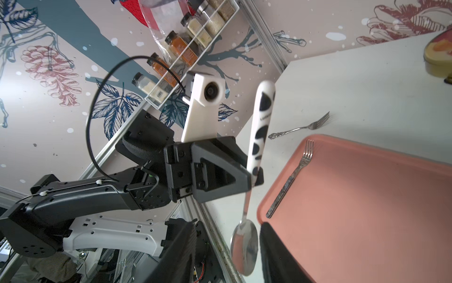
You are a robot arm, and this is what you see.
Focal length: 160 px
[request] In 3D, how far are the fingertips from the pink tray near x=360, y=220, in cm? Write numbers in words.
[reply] Thirty-one centimetres
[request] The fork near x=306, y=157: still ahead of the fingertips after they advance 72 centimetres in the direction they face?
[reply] No
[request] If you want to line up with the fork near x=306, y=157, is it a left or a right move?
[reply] Right
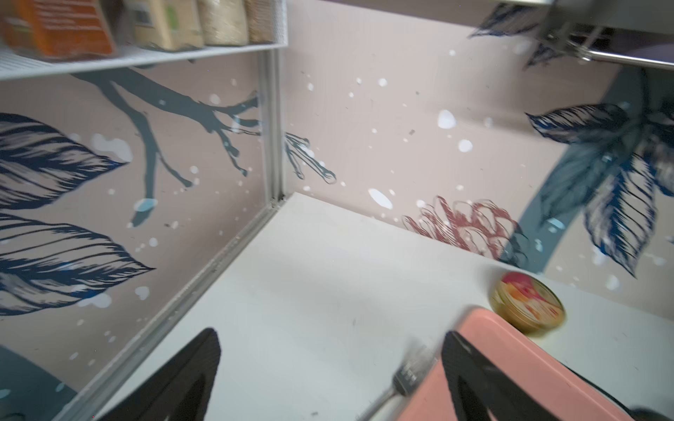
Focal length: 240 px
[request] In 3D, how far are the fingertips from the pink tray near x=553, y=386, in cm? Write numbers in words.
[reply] Forty-four centimetres
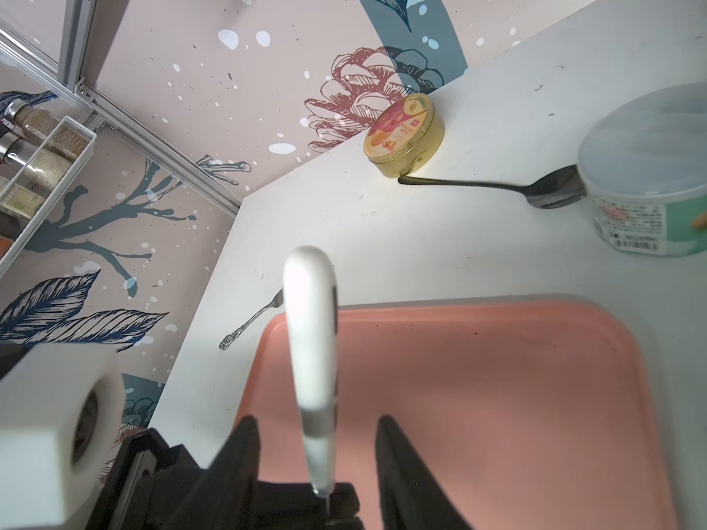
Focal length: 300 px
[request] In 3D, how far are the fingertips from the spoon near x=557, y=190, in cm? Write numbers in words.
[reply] Twenty-seven centimetres
